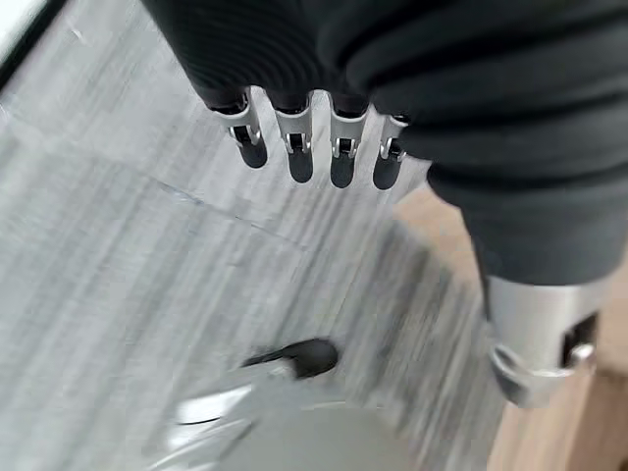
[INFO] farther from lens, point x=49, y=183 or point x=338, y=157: Point x=49, y=183.
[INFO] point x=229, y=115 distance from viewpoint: 13 cm.
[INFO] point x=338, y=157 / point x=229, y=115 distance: 6 cm.
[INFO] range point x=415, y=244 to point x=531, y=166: 62 cm.
